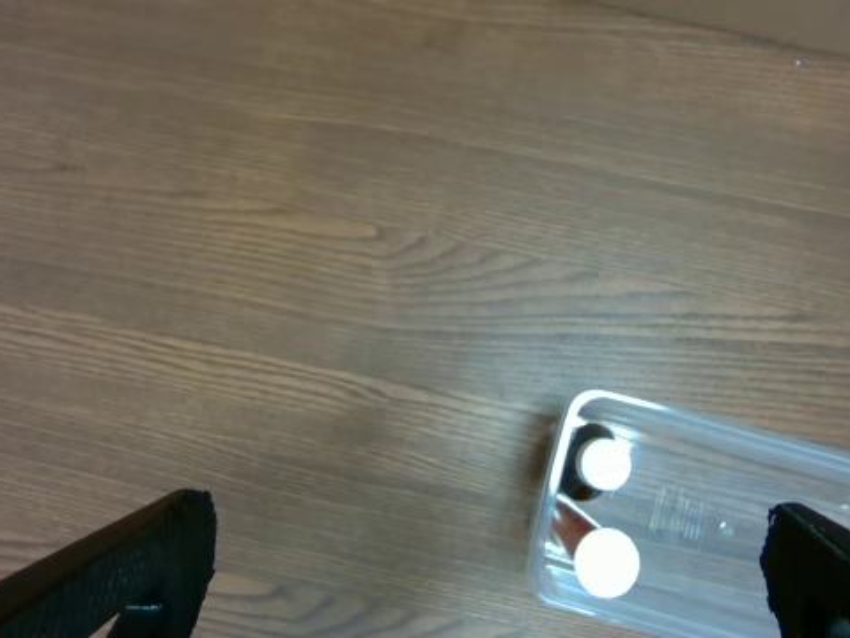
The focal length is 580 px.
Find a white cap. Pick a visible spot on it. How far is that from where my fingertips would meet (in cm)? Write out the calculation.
Where the fingertips would meet: pixel (482, 524), depth ≈ 9.5 cm
White cap: pixel (604, 559), depth ≈ 30.1 cm
Forward = object depth − fingertip depth = 30.1 − 9.5 = 20.6 cm
Right of the fingertips ≈ 6.2 cm
Down from the fingertips ≈ 9.2 cm
Distance = √(forward² + right² + down²) = √(20.6² + 6.2² + 9.2²) = 23.4 cm
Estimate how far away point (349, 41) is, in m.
0.506
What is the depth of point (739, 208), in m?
0.498
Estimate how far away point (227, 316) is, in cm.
45.2
